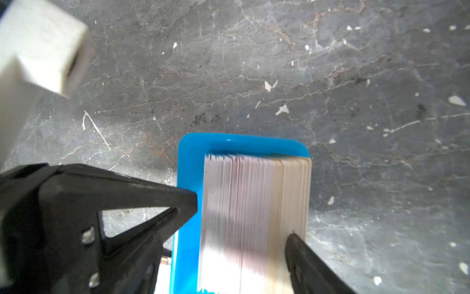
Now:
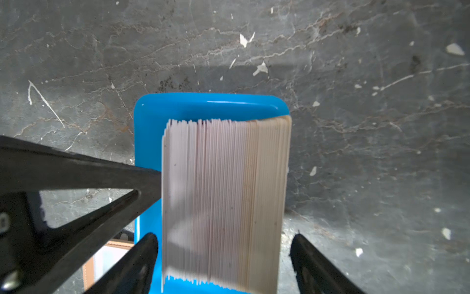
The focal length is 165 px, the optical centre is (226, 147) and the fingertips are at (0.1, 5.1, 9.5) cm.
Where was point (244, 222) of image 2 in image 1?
[271, 245]
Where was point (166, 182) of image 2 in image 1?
[205, 206]
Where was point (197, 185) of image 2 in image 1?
[230, 211]
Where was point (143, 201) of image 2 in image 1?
[181, 218]
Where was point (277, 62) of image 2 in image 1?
[297, 105]
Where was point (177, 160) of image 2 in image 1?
[214, 189]
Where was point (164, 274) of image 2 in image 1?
[199, 287]
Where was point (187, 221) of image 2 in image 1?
[221, 241]
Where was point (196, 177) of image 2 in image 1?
[230, 204]
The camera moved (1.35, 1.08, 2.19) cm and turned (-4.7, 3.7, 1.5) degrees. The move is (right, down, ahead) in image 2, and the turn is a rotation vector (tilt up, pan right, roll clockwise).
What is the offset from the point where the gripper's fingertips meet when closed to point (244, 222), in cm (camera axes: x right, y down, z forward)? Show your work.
In image 1: (271, 245)
Lens distortion: small
Corrected for the turn = (271, 245) rotated by (4.7, -3.7, -1.5) degrees = (260, 225)
Disparity in x = 260 - 244 = 16 px
Pixels from centre = 260 - 226 = 34 px
Depth = (focal length × move right - pixels from centre × move ahead) / disparity = (165 × 1.35 - 34 × 2.19) / 16 = (222.75 - 74.46) / 16 = 148.29 / 16 = 9.3 cm
Right of the camera ≈ 1.0 cm
Down from the camera ≈ 3.9 cm
From the fingertips = (right, down, depth) - fingertips = (1.0, 3.9, 9.3) - (0.1, 5.1, 9.5) = (0.9, -1.2, -0.2) cm
Would the fingertips close on that exact spot? maybe
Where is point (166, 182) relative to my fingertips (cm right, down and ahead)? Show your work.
In image 1: (205, 206)
Lens distortion: small
Corrected for the turn = (205, 206) rotated by (4.7, -3.7, -1.5) degrees = (196, 192)
Disparity in x = 196 - 166 = 30 px
Pixels from centre = 196 - 226 = -30 px
Depth = (focal length × move right - pixels from centre × move ahead) / disparity = (165 × 1.35 - (-30) × 2.19) / 30 = (222.75 - (-65.7)) / 30 = 288.45 / 30 = 9.6 cm
Right of the camera = (x - centre x) × depth / focal length = (166 - 226) × 9.6 / 165 = -3.5 cm
Down from the camera = (y - centre y) × depth / focal length = (182 - 147) × 9.6 / 165 = 2.0 cm
From the fingertips = (right, down, depth) - fingertips = (-3.5, 2.0, 9.6) - (0.1, 5.1, 9.5) = (-3.6, -3.1, 0.1) cm
Would the fingertips close on that exact spot? no
